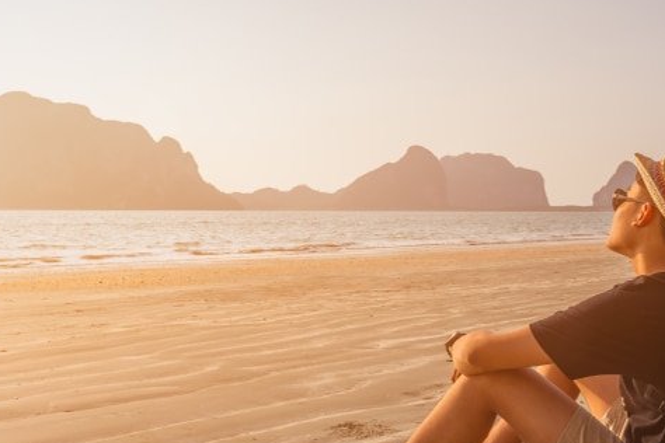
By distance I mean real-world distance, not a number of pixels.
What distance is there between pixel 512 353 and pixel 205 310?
21.8 feet

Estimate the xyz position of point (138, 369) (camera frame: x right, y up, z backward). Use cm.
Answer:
(-123, -96, -541)

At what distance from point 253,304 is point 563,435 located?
6966 mm

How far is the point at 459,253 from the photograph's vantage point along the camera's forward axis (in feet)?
71.7

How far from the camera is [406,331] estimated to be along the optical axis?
22.2ft

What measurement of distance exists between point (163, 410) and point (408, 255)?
16697 millimetres

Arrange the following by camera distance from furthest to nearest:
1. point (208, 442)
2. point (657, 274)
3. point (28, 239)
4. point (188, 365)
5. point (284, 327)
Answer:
point (28, 239) > point (284, 327) > point (188, 365) > point (208, 442) > point (657, 274)

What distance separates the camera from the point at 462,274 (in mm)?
13420

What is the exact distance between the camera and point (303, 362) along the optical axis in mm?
5489

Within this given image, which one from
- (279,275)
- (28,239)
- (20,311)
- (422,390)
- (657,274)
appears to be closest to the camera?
(657,274)

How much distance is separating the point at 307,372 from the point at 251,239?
31238 millimetres

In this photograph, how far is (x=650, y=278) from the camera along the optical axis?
6.84 feet

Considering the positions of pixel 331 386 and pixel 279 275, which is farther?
pixel 279 275

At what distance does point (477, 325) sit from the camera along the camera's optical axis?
6944mm

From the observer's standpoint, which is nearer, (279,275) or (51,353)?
(51,353)

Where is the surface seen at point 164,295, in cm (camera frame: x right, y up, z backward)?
(-206, -94, -1056)

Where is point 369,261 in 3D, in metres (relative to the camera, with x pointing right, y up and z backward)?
(0.85, -0.90, -18.12)

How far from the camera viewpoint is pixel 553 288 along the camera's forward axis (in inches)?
409

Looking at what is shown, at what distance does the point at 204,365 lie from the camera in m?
5.47

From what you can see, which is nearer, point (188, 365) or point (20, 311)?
point (188, 365)

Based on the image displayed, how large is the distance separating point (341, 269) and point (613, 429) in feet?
41.2

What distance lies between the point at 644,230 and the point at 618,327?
13.6 inches

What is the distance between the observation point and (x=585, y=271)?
43.5 ft
